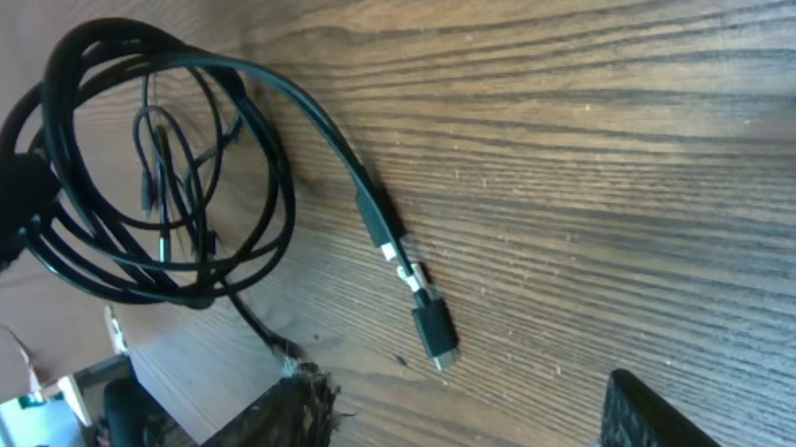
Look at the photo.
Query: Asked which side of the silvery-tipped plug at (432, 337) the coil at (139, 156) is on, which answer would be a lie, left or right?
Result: right
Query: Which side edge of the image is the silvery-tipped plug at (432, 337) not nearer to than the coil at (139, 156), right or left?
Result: left
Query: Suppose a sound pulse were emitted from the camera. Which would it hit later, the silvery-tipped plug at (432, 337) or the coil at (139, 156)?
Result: the coil
